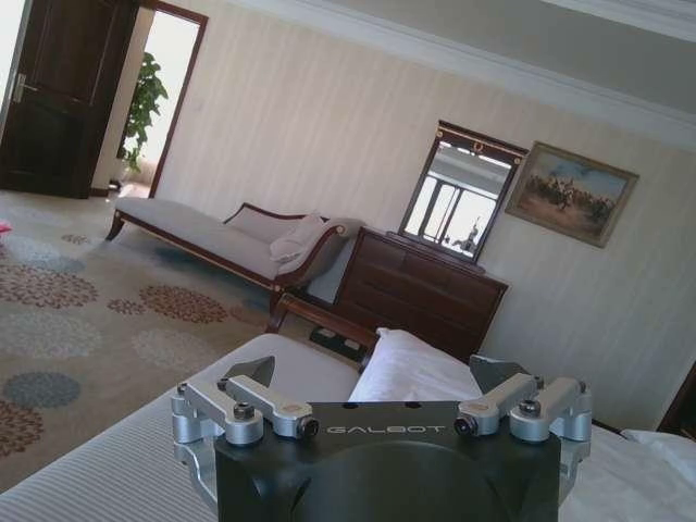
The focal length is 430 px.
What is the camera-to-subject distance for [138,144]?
4854 mm

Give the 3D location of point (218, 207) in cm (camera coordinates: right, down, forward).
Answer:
(-123.0, -55.7, 403.3)

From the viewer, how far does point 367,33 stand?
11.777 feet

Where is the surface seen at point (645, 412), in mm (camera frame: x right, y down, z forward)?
(2369, 1169, 3390)

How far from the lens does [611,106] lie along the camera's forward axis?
3.253m

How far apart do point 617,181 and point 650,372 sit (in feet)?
5.032

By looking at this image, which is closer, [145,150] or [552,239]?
[552,239]

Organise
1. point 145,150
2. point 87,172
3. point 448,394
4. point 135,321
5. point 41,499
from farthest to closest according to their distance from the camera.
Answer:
1. point 145,150
2. point 87,172
3. point 135,321
4. point 448,394
5. point 41,499

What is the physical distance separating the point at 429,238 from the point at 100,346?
8.258ft

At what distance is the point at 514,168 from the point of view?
3.409m

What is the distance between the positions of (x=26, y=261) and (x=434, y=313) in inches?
106.18

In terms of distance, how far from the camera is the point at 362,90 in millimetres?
3652

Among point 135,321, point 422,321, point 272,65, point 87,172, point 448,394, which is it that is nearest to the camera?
point 448,394

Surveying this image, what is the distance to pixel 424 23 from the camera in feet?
10.726

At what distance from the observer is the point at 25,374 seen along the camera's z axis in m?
1.669

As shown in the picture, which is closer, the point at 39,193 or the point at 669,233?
the point at 669,233

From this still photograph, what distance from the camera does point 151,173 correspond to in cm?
488.6

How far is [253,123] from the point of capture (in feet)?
12.736

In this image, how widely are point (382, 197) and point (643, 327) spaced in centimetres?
232.9

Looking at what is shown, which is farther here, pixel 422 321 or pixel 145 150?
pixel 145 150

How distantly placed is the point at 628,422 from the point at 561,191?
193.4 centimetres

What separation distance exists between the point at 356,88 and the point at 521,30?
1366 mm

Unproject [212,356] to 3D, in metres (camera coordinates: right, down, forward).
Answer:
(-0.747, 0.493, 2.349)
